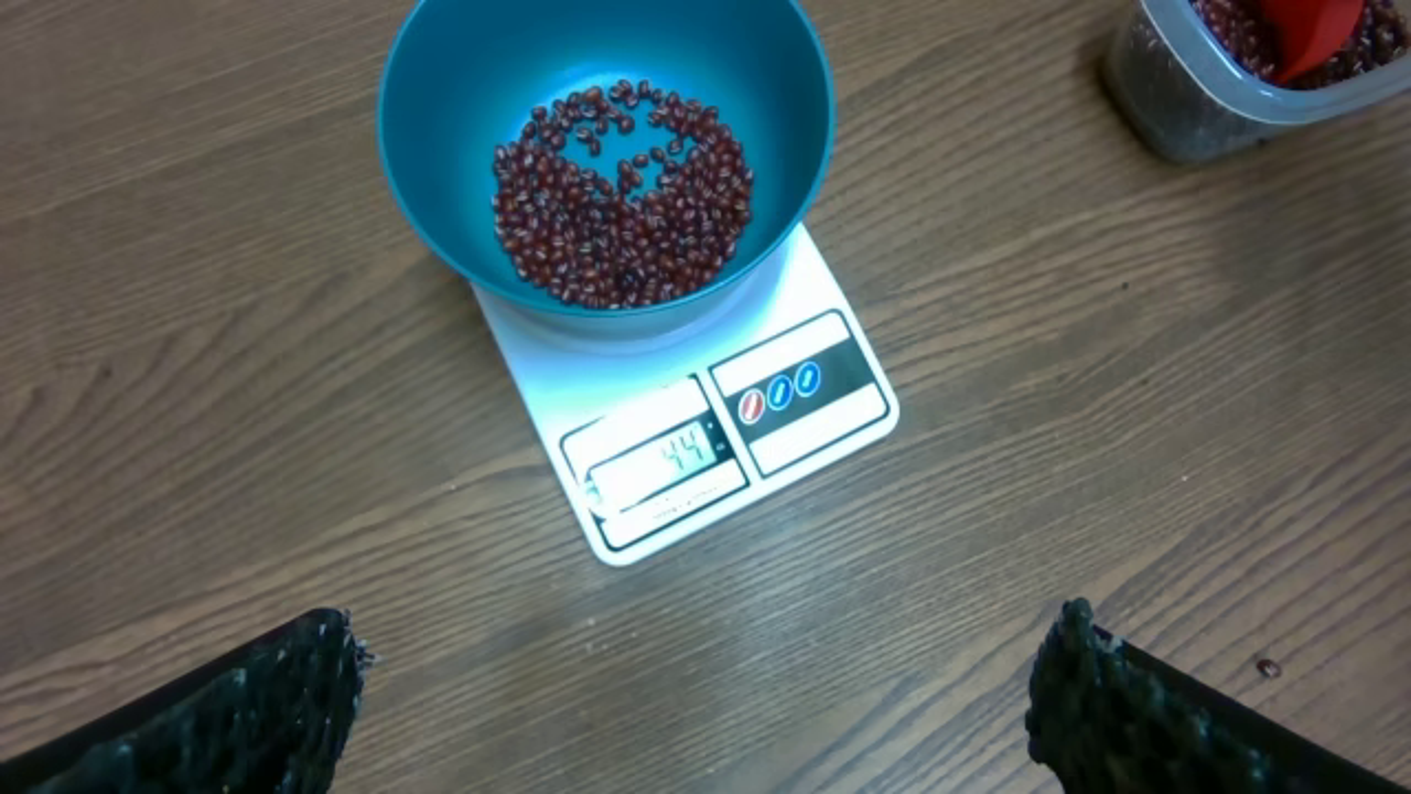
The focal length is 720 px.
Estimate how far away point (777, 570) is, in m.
0.324
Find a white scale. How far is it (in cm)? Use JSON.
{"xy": [693, 417], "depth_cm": 31.9}
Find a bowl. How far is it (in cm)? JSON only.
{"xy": [488, 58], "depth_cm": 30.0}
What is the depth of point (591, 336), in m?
0.308
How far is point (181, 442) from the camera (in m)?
0.325
